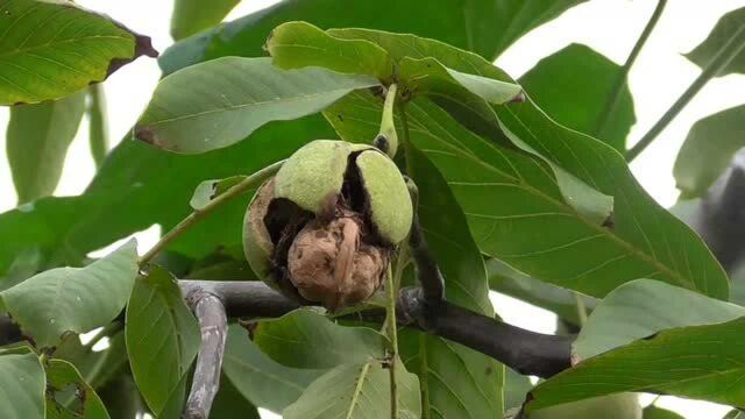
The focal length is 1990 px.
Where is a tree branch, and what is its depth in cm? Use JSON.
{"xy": [413, 315], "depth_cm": 60.5}
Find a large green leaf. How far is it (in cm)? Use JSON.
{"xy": [534, 197], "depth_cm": 65.0}
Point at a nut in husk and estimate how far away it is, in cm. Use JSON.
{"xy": [328, 224], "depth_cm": 51.6}
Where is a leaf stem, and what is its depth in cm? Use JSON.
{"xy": [210, 210], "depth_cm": 57.1}
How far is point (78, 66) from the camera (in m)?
0.609
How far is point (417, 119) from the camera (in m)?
0.628
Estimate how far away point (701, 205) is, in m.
0.829
